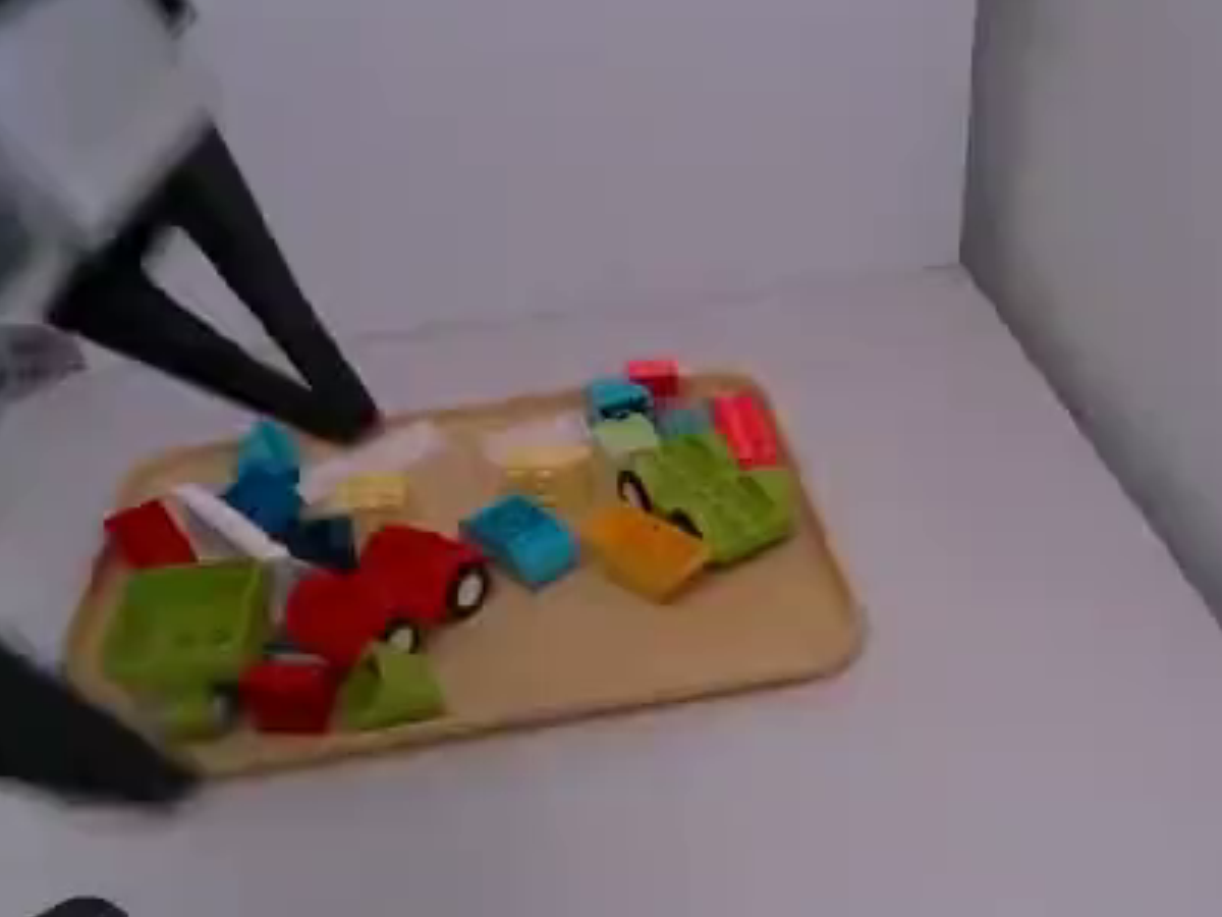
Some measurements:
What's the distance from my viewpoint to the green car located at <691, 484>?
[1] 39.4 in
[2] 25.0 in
[2]
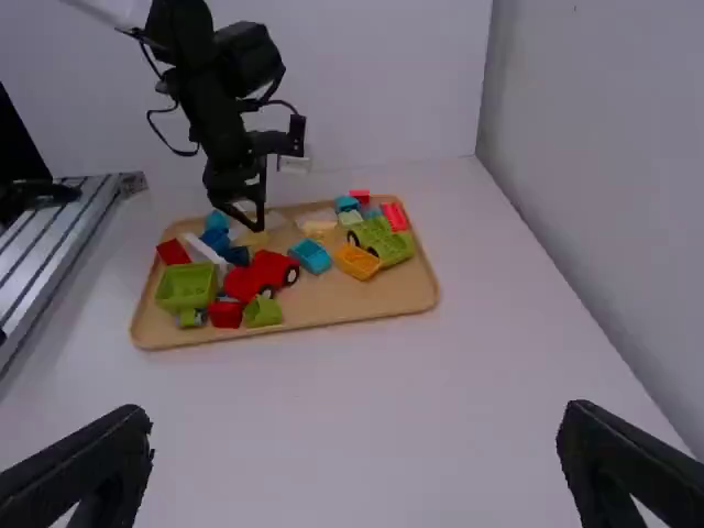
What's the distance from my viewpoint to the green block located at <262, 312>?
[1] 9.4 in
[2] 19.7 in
[2]
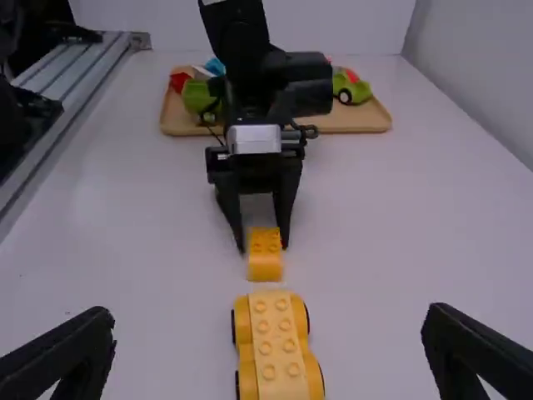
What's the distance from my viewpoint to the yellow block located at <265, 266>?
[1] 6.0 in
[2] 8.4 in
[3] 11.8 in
[3]
